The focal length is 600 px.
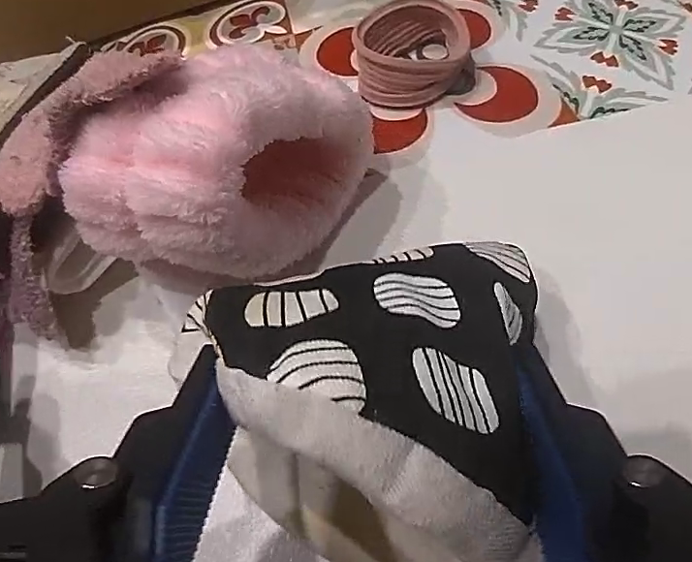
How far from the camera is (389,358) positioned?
10.3 cm

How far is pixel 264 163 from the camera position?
5.83 inches

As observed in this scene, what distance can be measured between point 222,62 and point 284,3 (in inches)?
5.85

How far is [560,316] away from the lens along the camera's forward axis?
158 mm

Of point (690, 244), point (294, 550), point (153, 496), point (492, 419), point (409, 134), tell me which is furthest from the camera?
point (409, 134)

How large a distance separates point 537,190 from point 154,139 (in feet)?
0.388

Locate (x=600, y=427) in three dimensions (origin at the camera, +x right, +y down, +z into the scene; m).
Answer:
(0.041, 0.025, 0.090)

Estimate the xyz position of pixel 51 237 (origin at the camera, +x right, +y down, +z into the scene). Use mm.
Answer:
(-86, -10, 159)

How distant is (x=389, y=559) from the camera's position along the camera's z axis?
11.1 centimetres

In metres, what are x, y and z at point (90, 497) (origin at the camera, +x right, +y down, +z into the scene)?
(-0.036, 0.032, 0.076)

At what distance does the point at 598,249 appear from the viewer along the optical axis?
6.56 inches

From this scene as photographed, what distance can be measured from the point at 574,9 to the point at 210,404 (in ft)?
0.755

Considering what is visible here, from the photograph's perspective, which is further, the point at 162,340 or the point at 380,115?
the point at 380,115

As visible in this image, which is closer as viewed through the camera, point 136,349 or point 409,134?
point 136,349

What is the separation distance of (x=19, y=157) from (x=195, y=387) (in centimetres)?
10.1

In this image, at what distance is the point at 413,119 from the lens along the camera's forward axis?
0.680 feet

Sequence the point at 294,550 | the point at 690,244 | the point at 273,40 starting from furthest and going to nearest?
the point at 273,40 > the point at 690,244 > the point at 294,550

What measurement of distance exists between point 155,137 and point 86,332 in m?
0.082

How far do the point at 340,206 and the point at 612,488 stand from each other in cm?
12.0

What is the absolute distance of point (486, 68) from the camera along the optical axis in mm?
218

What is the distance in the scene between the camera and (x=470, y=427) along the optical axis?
0.320ft

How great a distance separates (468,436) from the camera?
0.096 m

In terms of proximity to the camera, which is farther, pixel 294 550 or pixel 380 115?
pixel 380 115
